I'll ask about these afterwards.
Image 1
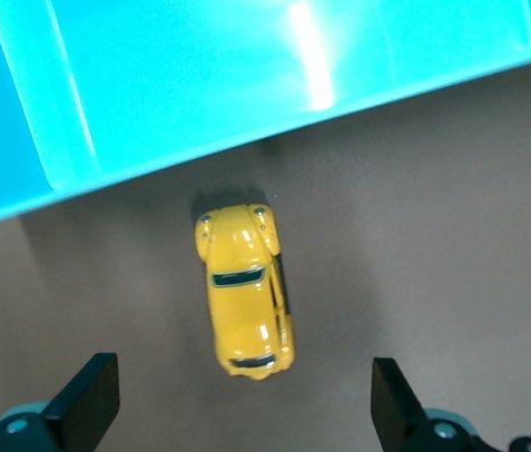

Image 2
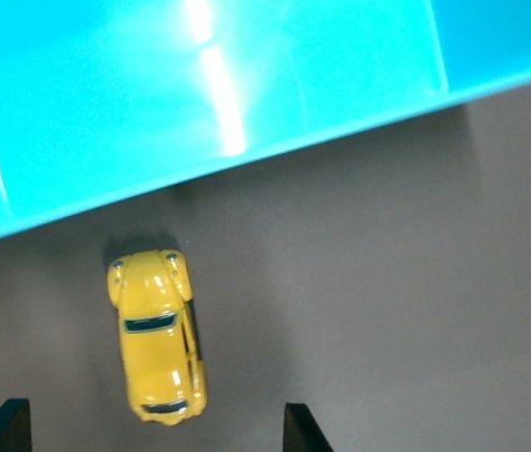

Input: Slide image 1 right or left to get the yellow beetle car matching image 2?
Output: left
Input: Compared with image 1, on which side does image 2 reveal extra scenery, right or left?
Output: right
